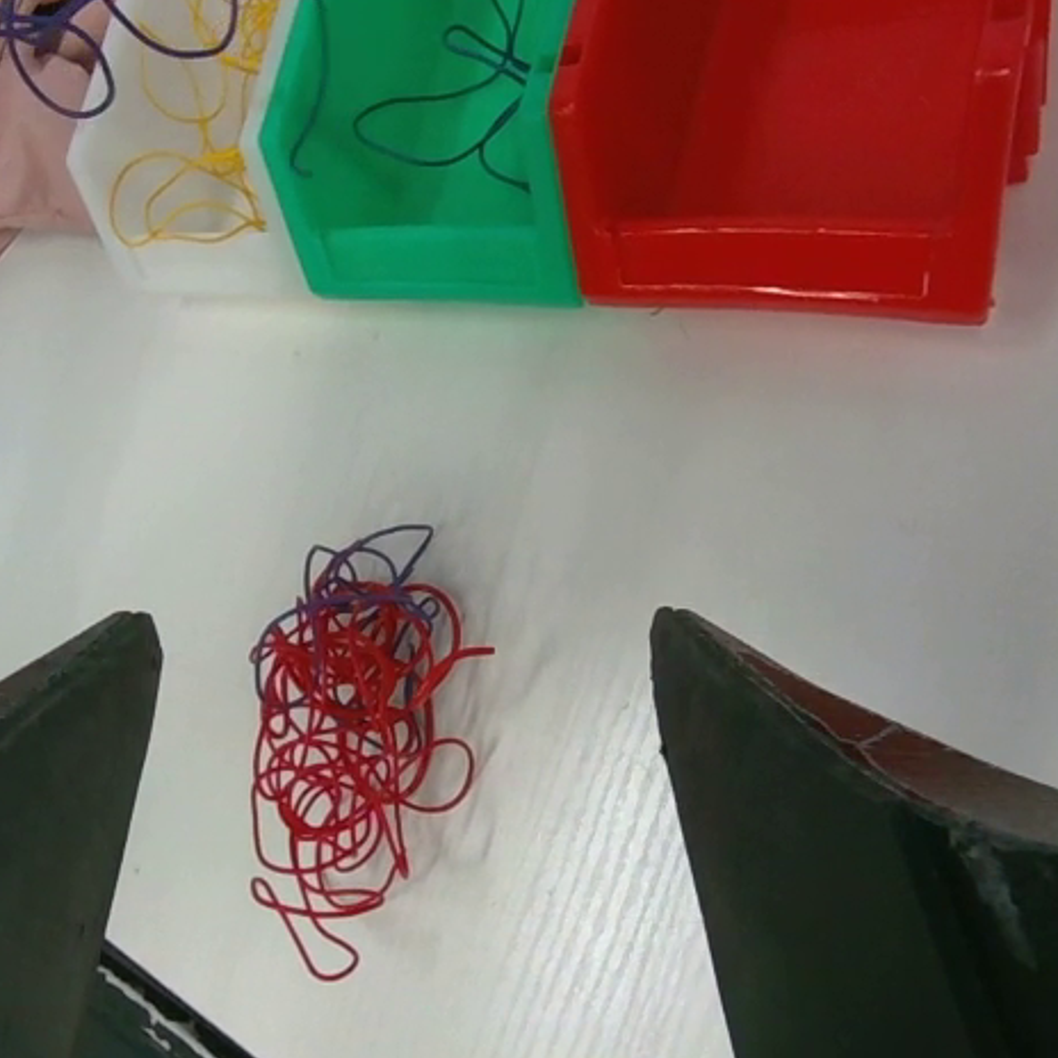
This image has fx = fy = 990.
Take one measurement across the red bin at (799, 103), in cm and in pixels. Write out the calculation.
Real size ≈ 12.8 cm
Opposite edges: (555, 144), (1036, 144)
Size in pixels = 1036 - 555 = 481 px
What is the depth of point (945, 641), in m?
0.272
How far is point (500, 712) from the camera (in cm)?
34.3
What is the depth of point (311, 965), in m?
0.361
